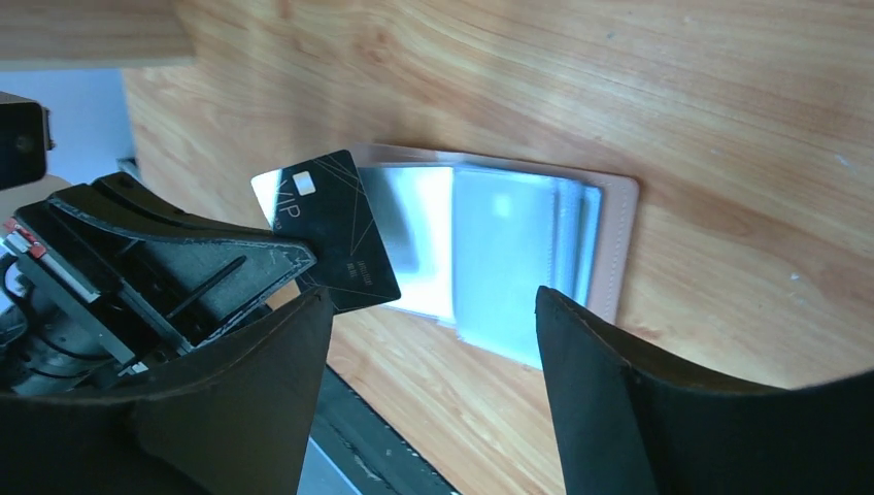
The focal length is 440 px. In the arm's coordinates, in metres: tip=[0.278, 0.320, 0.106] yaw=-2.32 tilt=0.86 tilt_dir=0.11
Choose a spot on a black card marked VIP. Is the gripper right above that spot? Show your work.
Black card marked VIP: pixel (323, 217)
Spot straight below the gripper: (528, 241)
Error right in the image ≈ -0.086 m
Error up in the image ≈ 0.006 m
Image right, in the arm's axes = (cos(yaw), sin(yaw)) = (cos(-2.32), sin(-2.32)) = (-0.681, -0.732)
Image up, in the arm's axes = (-sin(yaw), cos(yaw)) = (0.732, -0.681)
Move = error right × image right + error up × image up = -0.086 × (-0.681, -0.732) + 0.006 × (0.732, -0.681) = (0.063, 0.059) m
New position = tip + move = (0.278, 0.320) + (0.063, 0.059) = (0.341, 0.379) m
Distance to move = √(0.063² + 0.059²) = 0.086 m
Lined up (within 0.02 m)? 0.086 ≥ 0.02, so no
